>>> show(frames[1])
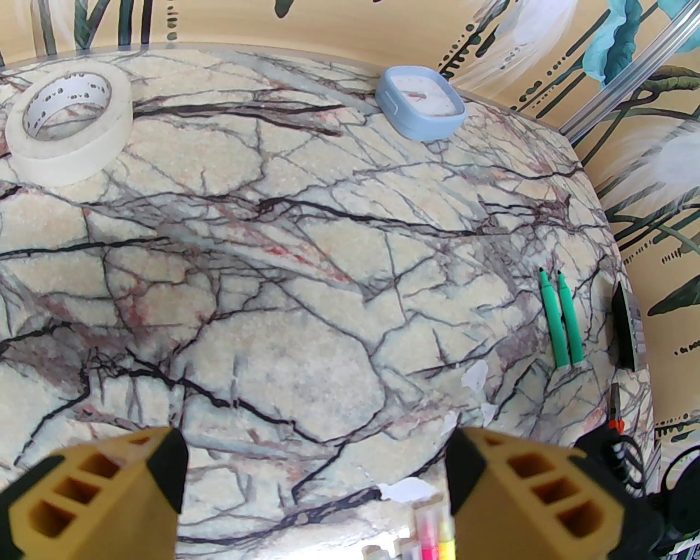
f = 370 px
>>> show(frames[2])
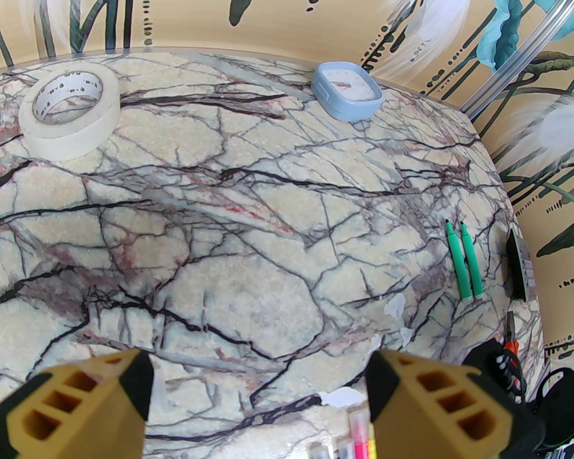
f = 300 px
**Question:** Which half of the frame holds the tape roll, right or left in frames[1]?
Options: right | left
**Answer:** left

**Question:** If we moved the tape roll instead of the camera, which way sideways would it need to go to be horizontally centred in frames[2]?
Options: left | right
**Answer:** right

